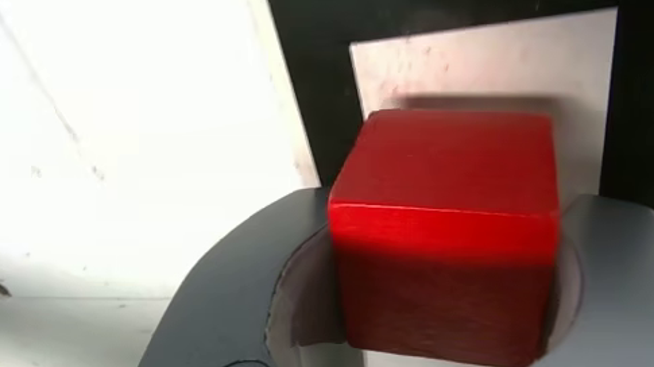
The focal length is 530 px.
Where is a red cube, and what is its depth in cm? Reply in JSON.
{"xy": [449, 234], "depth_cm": 9.2}
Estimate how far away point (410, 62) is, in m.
0.132
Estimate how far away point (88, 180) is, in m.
0.180
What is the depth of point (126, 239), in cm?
19.7
